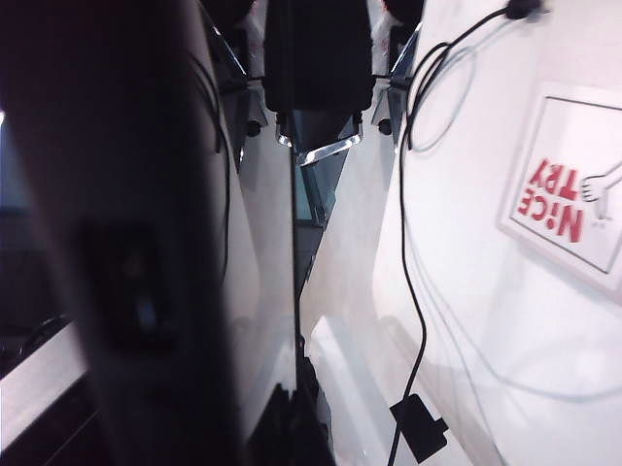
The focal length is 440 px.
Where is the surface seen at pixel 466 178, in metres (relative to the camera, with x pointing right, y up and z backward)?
(0.123, 0.044, -0.365)

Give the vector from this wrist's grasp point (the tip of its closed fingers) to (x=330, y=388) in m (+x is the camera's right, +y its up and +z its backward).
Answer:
(0.023, -0.122, -0.351)

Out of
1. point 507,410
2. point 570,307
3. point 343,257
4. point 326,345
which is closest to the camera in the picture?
point 570,307

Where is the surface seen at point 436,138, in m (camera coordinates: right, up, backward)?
(0.111, 0.086, -0.410)

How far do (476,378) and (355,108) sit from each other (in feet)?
4.258

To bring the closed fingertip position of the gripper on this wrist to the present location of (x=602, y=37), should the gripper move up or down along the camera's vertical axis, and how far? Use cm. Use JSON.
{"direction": "up", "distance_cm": 13.6}

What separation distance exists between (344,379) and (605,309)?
25.6cm

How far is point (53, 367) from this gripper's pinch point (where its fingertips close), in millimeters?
99

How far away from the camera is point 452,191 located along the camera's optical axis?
38.4cm

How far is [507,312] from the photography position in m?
0.315

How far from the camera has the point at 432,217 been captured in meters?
0.413

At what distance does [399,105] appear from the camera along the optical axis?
173.0 cm

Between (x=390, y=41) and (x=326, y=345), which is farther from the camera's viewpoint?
(x=390, y=41)

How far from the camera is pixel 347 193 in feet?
8.229

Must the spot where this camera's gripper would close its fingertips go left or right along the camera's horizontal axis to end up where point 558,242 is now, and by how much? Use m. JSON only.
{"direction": "right", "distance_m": 0.144}

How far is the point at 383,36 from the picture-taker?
1.778m

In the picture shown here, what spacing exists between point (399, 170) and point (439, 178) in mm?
78

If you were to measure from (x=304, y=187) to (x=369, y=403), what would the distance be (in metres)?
2.629

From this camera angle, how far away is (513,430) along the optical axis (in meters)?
0.306

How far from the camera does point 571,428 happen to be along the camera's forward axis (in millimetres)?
259

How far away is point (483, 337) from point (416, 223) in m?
0.140

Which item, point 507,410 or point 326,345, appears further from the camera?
point 326,345

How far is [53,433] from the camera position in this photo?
0.491ft

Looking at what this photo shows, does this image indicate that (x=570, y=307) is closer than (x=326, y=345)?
Yes

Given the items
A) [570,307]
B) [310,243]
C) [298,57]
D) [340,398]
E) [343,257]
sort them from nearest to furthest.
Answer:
[570,307]
[340,398]
[298,57]
[343,257]
[310,243]

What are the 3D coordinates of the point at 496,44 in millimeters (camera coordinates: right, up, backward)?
(134, 140, -332)
